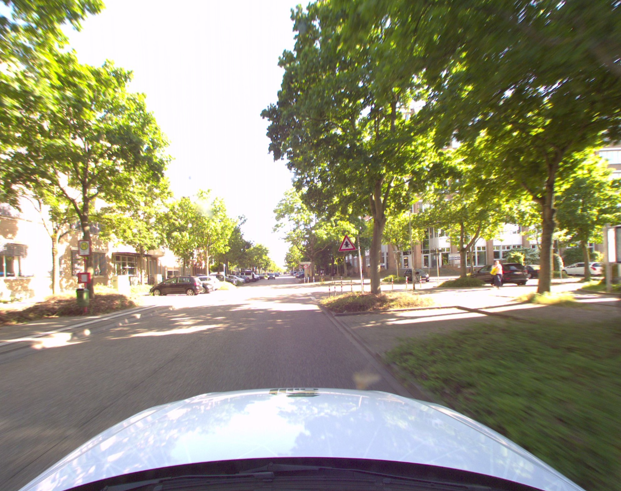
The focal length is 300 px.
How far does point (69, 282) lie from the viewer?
23962 mm

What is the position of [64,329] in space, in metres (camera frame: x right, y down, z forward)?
(-7.41, 2.46, 8.35)

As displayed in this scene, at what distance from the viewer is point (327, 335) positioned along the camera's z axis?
7144 millimetres

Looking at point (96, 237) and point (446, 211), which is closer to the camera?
point (446, 211)

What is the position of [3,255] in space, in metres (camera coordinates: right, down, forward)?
(-19.95, 0.59, 18.23)

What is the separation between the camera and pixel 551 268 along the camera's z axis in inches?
410

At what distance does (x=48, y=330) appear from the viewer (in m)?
8.12

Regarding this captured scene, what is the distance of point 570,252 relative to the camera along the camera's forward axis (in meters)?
45.2

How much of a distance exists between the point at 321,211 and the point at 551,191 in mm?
8812

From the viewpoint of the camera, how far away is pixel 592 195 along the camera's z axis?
69.1ft

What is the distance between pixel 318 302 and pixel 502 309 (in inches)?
324

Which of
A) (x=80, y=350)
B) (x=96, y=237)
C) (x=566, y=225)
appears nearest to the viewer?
(x=80, y=350)

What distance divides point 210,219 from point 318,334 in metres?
25.8

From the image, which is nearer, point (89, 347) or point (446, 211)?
point (89, 347)

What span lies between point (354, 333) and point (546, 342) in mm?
3943

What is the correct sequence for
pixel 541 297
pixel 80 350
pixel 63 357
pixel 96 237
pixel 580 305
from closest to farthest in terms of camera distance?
pixel 63 357 → pixel 80 350 → pixel 580 305 → pixel 541 297 → pixel 96 237

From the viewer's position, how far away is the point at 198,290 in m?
22.8

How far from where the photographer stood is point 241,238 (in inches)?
1727

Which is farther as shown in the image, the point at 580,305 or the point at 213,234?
the point at 213,234

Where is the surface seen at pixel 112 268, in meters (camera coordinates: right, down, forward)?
(-21.09, 2.42, 30.51)

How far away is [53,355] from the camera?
5858mm

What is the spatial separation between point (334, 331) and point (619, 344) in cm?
509

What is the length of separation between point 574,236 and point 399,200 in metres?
16.8
